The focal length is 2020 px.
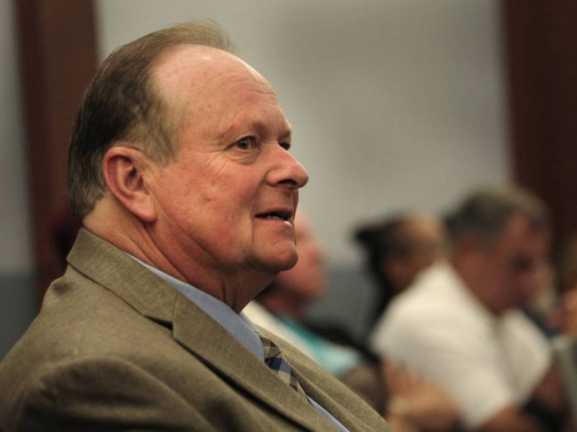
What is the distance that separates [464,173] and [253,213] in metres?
8.04

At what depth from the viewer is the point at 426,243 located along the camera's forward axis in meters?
9.20

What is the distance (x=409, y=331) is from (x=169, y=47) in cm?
447

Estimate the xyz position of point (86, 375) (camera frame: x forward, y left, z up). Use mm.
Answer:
(2402, 240, -190)

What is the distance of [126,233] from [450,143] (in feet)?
26.1

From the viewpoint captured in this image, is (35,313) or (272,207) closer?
(272,207)

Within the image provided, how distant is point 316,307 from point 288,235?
6209 mm

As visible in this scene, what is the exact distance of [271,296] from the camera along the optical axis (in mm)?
6266

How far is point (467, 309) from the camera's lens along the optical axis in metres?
7.63

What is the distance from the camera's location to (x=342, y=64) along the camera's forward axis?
979 cm

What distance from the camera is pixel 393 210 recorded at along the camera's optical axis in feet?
33.2

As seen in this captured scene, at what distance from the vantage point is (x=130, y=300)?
2770 mm

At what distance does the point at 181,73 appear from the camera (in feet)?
9.80

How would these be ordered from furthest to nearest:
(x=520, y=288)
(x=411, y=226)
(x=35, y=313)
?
(x=411, y=226) > (x=520, y=288) > (x=35, y=313)

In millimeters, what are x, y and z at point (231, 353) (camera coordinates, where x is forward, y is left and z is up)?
(2772, 78, -189)

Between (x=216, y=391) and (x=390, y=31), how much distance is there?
785 cm

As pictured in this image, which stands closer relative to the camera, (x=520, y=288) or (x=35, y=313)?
(x=35, y=313)

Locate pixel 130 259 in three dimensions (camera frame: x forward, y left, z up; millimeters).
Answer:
(2865, 224, -62)

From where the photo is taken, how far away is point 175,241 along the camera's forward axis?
2.99 m

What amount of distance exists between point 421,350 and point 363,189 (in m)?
2.58

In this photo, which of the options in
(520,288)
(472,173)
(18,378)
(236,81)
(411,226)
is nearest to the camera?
(18,378)

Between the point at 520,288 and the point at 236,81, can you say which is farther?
the point at 520,288

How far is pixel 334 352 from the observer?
610 centimetres
